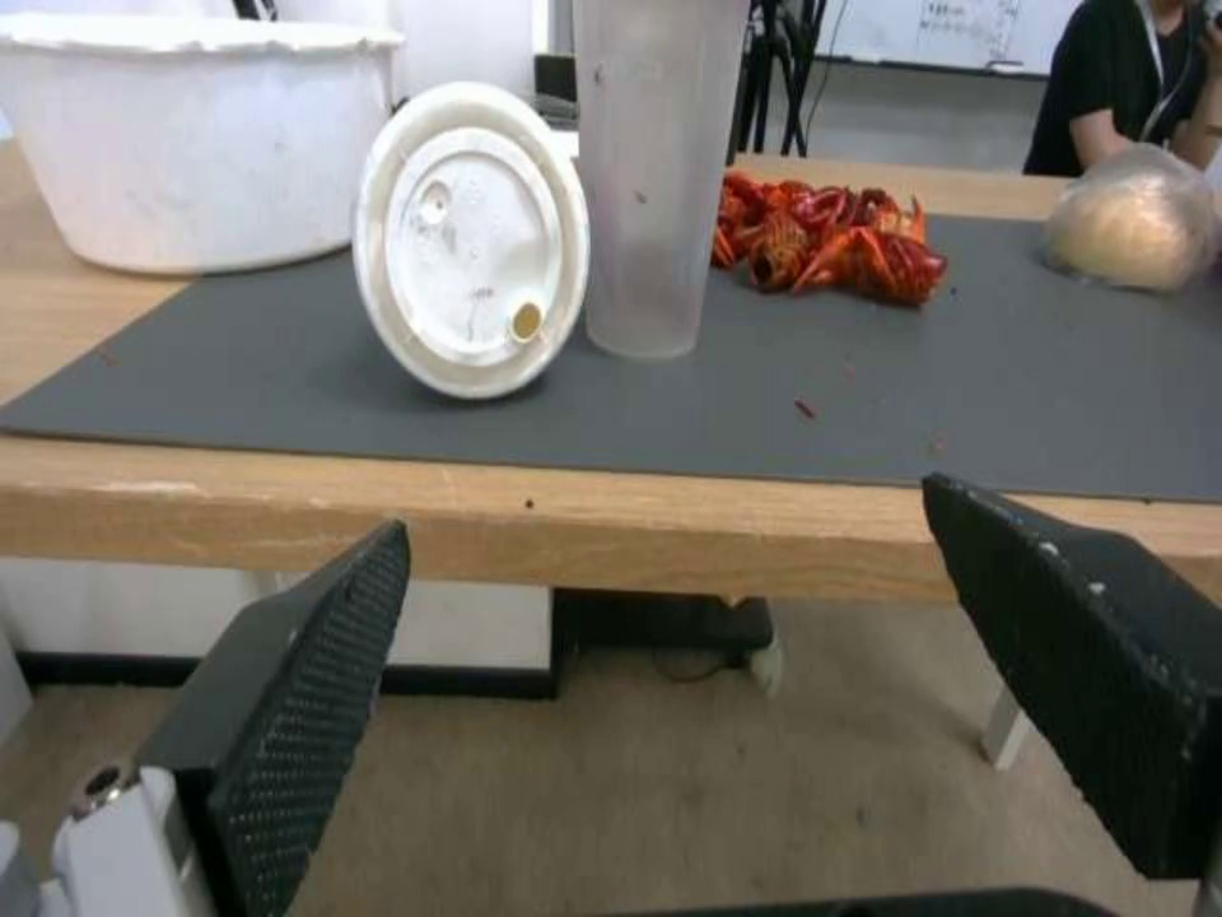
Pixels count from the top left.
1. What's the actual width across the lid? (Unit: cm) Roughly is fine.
9
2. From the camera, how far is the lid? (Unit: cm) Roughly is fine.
23
